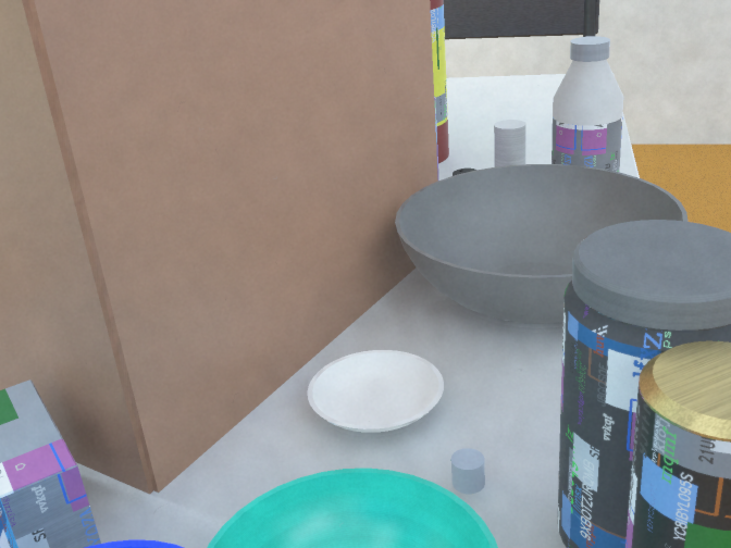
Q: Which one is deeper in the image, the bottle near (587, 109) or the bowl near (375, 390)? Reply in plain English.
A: It's the bottle.
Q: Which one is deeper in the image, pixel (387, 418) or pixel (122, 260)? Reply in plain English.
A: It's pixel (387, 418).
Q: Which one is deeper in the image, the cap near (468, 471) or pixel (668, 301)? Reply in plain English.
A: It's the cap near (468, 471).
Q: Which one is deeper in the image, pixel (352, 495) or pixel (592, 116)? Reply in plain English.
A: It's pixel (592, 116).
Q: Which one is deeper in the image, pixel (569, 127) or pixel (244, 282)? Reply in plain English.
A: It's pixel (569, 127).
